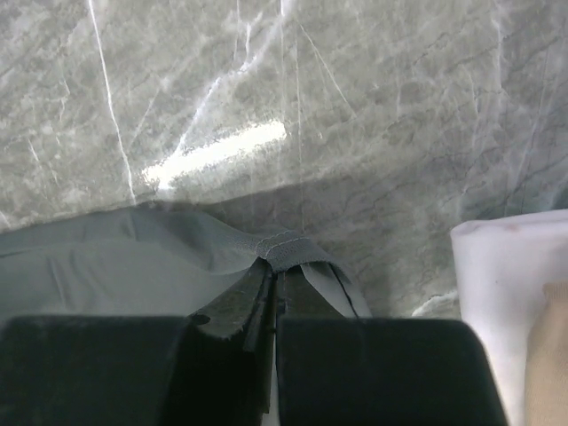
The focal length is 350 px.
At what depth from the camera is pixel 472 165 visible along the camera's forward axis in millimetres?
185

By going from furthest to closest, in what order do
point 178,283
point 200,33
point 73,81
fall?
point 178,283
point 73,81
point 200,33

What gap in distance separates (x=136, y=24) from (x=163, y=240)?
144 mm

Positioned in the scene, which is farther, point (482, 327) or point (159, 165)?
point (159, 165)

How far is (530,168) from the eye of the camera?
0.179 meters

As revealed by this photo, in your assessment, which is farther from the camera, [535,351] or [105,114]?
[105,114]

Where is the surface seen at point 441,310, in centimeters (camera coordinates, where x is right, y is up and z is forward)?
(9.1, -6.0, 21.1)

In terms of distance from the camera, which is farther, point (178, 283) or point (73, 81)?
point (178, 283)

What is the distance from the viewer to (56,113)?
23.5 centimetres

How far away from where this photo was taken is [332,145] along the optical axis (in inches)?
7.83

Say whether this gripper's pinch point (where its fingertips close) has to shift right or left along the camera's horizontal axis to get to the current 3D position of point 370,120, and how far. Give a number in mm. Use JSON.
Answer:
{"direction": "right", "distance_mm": 49}

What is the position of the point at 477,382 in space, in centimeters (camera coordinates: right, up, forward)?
(1.6, -1.5, 3.0)

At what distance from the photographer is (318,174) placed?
205 mm

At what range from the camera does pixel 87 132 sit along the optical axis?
0.234m

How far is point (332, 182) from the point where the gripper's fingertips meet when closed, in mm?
72

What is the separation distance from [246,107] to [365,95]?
68mm

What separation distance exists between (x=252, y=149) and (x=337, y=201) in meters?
0.060

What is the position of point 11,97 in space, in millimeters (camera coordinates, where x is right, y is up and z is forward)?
(-195, 79, 240)

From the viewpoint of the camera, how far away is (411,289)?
0.695 feet

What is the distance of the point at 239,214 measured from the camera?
0.736 feet

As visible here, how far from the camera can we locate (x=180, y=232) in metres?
0.253

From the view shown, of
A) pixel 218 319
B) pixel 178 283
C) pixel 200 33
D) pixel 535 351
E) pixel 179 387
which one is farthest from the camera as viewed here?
pixel 178 283

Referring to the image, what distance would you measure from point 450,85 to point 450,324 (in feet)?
0.572

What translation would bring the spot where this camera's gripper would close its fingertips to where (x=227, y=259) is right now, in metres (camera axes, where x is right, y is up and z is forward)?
(-0.040, -0.016, 0.099)

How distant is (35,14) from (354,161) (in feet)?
0.723

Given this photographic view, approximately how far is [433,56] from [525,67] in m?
0.043

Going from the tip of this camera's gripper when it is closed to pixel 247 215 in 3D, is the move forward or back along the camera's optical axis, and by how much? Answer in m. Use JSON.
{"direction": "forward", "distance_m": 0.074}
